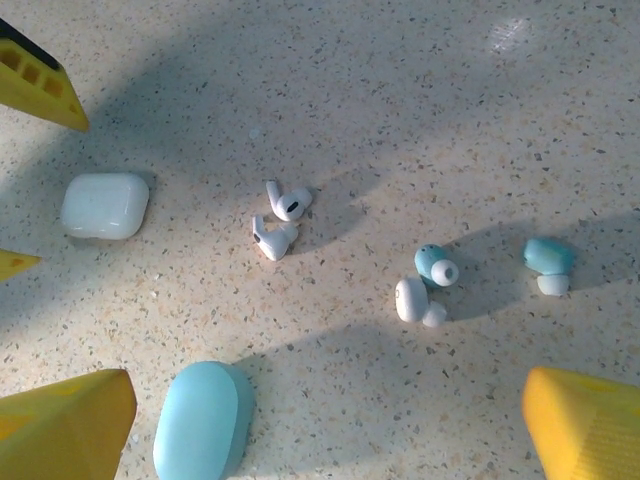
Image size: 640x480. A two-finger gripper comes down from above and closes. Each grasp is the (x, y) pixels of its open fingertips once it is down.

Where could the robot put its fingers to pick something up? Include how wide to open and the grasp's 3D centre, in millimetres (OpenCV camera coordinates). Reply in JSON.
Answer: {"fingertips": [[249, 270], [314, 173]], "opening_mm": 68, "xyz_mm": [-22, -13, 225]}

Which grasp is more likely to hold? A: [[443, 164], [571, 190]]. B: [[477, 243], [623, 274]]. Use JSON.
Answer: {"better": "B", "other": "misses"}

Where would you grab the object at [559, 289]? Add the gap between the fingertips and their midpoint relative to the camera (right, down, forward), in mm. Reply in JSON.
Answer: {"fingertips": [[503, 235], [590, 307]], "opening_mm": 48, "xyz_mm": [104, 12, 181]}

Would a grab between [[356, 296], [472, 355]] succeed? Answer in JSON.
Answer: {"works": false, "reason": "slips"}

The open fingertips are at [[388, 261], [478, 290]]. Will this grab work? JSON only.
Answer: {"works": true}

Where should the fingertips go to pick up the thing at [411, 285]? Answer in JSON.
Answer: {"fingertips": [[381, 271], [476, 303]]}

